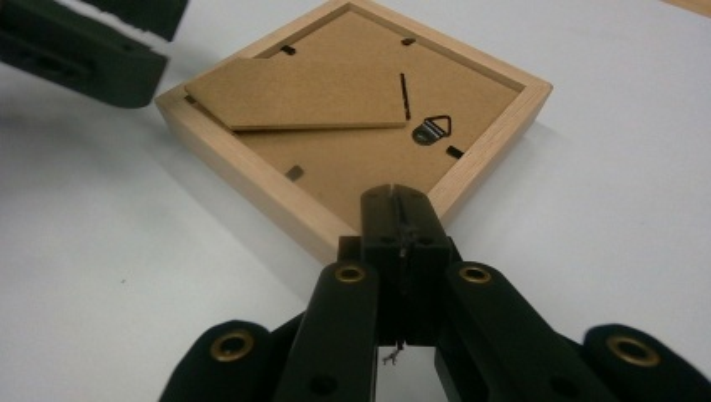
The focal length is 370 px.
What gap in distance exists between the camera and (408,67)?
0.550 feet

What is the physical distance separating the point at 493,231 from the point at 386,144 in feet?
0.189

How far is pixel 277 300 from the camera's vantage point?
0.436 ft

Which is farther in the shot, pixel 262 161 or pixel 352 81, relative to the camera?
pixel 352 81

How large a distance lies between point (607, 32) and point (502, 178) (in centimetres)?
15.5

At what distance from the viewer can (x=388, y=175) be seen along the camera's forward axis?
0.433 ft

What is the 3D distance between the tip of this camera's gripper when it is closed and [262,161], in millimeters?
51

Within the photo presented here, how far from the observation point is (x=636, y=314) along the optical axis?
132 mm

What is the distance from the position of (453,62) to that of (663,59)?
0.492ft

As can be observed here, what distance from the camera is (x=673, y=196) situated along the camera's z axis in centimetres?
16.2

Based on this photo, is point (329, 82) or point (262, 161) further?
point (329, 82)

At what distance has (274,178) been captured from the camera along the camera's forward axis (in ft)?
0.420

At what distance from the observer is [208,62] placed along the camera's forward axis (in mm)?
212

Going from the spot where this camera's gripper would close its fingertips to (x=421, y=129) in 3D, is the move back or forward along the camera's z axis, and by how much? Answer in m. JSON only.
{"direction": "forward", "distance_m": 0.032}

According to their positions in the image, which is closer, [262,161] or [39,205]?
[262,161]

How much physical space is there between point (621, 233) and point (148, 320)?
18.7 centimetres

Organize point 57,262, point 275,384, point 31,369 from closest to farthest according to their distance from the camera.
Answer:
point 275,384
point 31,369
point 57,262

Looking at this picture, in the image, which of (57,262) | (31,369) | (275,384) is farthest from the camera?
(57,262)

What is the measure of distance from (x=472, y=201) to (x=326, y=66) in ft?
0.283

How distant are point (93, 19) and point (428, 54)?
13.3cm

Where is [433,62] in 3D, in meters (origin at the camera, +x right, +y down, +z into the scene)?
(0.037, -0.064, 0.170)

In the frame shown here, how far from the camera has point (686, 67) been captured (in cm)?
21.4

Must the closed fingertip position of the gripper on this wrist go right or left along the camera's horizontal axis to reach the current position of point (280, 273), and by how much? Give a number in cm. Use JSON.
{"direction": "left", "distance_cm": 3.7}

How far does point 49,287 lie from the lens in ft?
0.440

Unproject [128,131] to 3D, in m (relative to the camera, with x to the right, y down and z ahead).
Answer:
(-0.112, -0.034, 0.180)

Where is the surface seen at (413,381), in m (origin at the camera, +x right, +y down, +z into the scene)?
(0.019, 0.058, 0.118)

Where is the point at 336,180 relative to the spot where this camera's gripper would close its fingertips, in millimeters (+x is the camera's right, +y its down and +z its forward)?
(-16, -14, 19)
